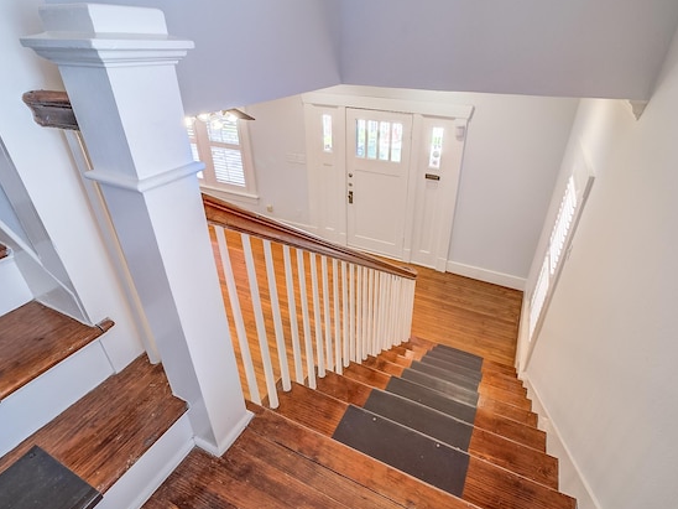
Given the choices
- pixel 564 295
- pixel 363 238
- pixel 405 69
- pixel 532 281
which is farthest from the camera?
pixel 363 238

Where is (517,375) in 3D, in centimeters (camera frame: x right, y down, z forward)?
(142, 96, 288)

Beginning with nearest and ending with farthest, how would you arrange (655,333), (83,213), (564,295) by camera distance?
(83,213) < (655,333) < (564,295)

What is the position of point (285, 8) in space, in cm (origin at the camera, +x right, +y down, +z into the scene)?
(-20, -95, 145)

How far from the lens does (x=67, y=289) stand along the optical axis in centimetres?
99

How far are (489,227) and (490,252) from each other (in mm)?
291

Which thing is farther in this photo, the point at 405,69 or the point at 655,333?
the point at 405,69

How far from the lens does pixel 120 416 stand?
1052 mm

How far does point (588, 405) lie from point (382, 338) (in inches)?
56.3

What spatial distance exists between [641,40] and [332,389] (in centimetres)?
191

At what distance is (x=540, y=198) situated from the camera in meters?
3.56

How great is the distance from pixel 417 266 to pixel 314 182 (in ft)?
5.40

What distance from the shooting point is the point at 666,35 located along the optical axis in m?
1.34

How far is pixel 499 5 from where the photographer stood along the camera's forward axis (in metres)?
1.47

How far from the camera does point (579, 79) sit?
151 centimetres

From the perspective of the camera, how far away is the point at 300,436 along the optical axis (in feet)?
4.24

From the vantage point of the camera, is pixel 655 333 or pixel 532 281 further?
pixel 532 281

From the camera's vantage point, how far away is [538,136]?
3.35 meters

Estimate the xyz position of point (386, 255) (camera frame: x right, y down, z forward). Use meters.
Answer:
(0.61, 0.02, 4.66)

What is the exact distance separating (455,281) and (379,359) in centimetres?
197

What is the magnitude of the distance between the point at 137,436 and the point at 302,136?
396 cm

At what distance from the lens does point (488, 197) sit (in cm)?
380
